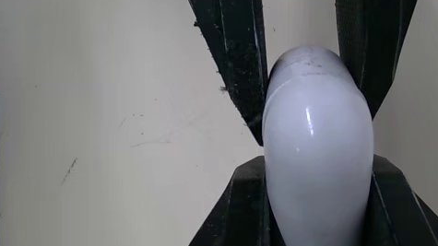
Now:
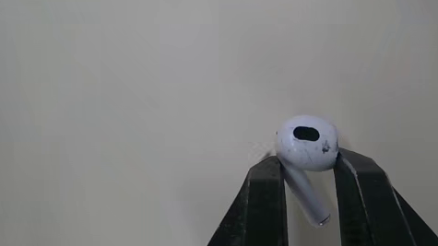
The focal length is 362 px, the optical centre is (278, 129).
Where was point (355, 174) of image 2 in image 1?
on the gripper
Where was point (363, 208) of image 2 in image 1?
on the gripper
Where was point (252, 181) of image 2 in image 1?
on the gripper
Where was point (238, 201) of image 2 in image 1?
on the gripper
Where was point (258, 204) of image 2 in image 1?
on the gripper
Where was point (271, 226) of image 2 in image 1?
on the gripper
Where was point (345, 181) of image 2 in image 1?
on the gripper
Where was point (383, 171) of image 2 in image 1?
on the gripper
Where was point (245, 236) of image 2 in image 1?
on the gripper
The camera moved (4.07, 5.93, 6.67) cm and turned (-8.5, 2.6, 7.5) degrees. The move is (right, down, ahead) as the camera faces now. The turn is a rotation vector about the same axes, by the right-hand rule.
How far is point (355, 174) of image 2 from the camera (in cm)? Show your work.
Match in image 1: it moves with the camera, so can't triangulate
Estimated depth ≈ 7.8 cm
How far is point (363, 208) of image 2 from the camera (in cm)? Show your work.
Match in image 1: it moves with the camera, so can't triangulate
Estimated depth ≈ 7.0 cm
